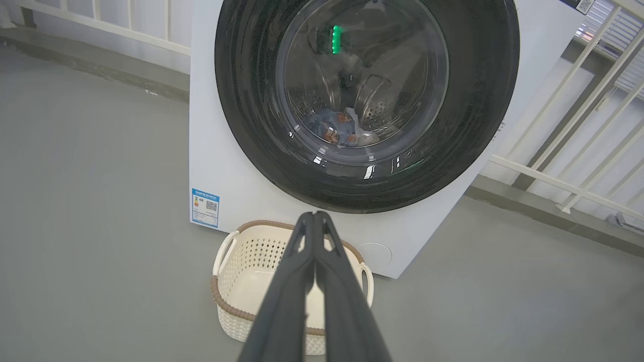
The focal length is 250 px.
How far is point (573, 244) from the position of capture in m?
1.21

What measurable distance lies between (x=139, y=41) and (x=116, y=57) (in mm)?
141

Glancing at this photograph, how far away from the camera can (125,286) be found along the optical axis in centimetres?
46.9

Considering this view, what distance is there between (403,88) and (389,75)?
0.04 m

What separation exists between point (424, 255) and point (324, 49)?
2.329 ft

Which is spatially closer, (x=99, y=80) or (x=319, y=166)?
(x=319, y=166)

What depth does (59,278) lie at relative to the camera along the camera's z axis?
0.44 meters

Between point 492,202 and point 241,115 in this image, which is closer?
point 241,115

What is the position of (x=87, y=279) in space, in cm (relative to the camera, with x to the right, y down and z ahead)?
(-45.0, 20.0, 45.5)

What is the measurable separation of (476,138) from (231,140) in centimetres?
44.2

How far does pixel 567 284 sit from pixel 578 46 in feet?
3.45

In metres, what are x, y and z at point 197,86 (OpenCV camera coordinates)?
(-0.222, -0.162, 0.442)

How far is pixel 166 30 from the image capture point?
1.06 meters

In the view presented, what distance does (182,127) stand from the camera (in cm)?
100.1

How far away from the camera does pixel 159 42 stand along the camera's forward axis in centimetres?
108.9

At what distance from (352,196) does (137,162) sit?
71.0 cm

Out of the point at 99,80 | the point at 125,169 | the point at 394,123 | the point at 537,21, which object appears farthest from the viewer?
the point at 99,80

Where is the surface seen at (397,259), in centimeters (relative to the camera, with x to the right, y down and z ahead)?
(19.5, 21.5, 62.5)

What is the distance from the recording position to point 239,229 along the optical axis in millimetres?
493

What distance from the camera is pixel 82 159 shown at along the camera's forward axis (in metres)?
0.70

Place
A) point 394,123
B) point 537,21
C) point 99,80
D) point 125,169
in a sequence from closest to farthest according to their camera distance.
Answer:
point 537,21 → point 394,123 → point 125,169 → point 99,80

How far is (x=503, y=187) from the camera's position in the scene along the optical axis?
55.37 inches

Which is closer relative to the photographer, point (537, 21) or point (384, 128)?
point (537, 21)
